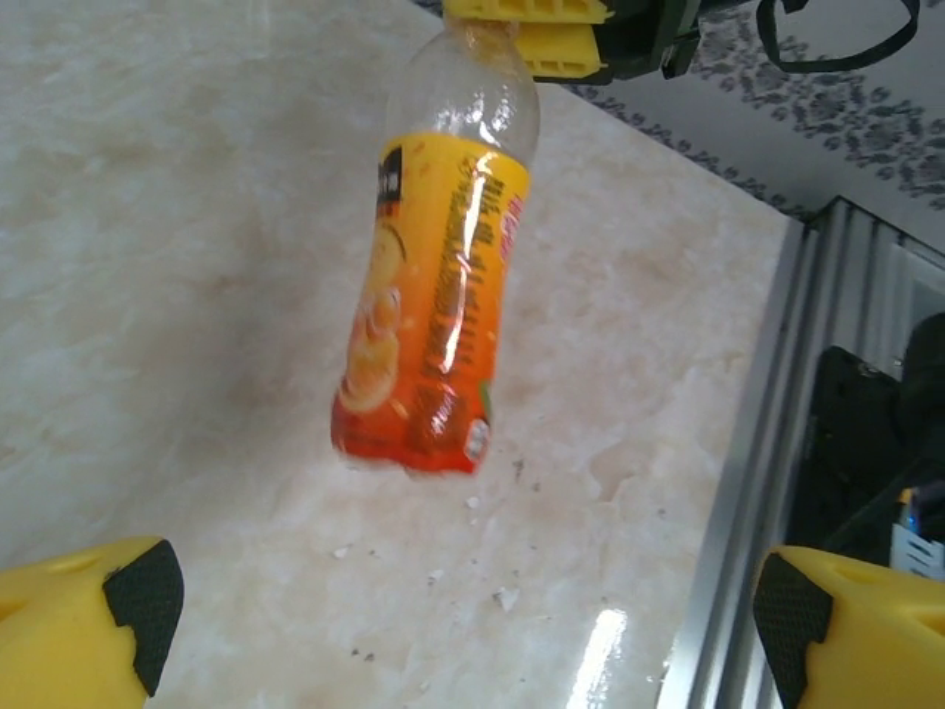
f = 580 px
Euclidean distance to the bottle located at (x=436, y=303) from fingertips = 5 inches
